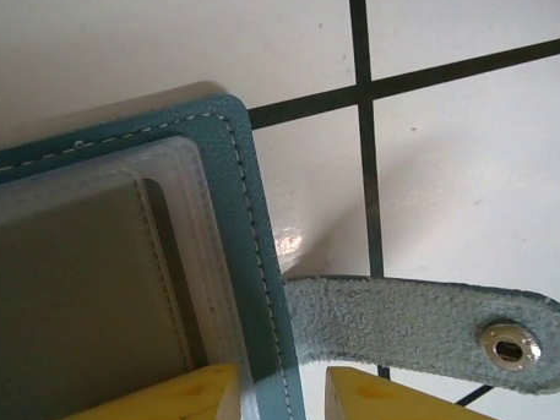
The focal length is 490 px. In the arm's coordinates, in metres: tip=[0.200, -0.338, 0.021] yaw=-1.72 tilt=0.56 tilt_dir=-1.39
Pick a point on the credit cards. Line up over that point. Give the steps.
Credit cards: at (192, 236)
Going straight down, the gripper lands at: (264, 371)
Error right in the image ~ -0.013 m
Error up in the image ~ 0.031 m
Image right, in the arm's axes = (cos(yaw), sin(yaw)) = (cos(-1.72), sin(-1.72)) = (-0.149, -0.989)
Image up, in the arm's axes = (-sin(yaw), cos(yaw)) = (0.989, -0.149)
Move = error right * image right + error up * image up = -0.013 * (-0.149, -0.989) + 0.031 * (0.989, -0.149) = (0.033, 0.008) m
Goal = tip + move = (0.200, -0.338) + (0.033, 0.008) = (0.233, -0.330) m
Distance to move = sqrt(0.033**2 + 0.008**2) = 0.034 m
Lined up to begin with (within 0.02 m)? 0.034 >= 0.02, so no
